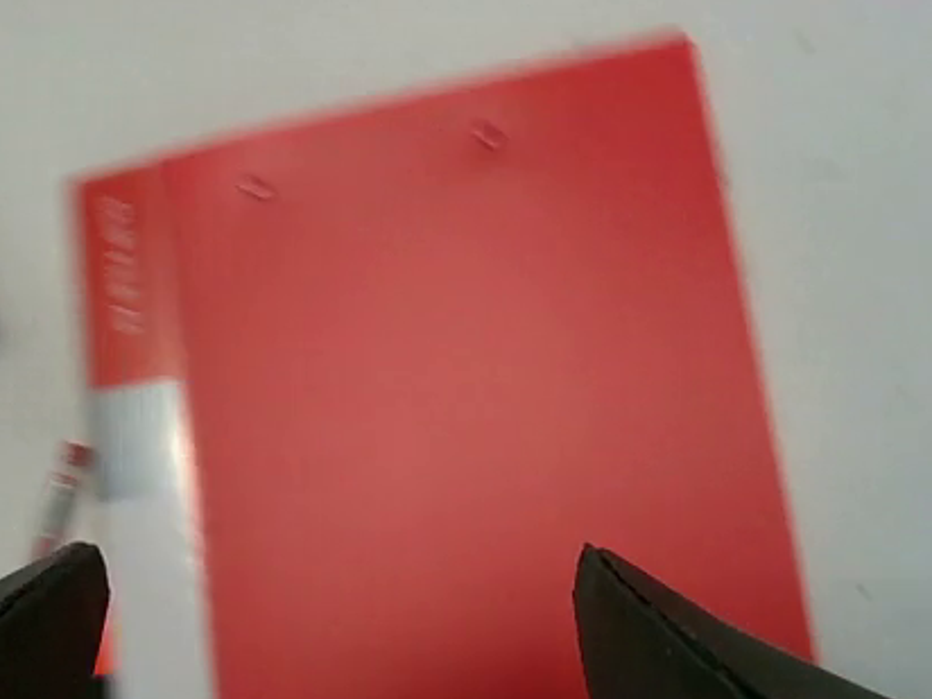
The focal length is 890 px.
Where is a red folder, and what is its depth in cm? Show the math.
Position in the image: (449, 320)
Opposite edges: (210, 607), (782, 488)
Apparent size = √((782 - 210)² + (607 - 488)²) = 584 px
True size ≈ 19.8 cm
Distance from the camera = focal length × true size / apparent size = 890 × 19.8 / 584 = 30.2 cm
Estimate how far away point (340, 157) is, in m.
0.324
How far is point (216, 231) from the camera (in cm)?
33.0
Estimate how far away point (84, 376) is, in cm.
35.6
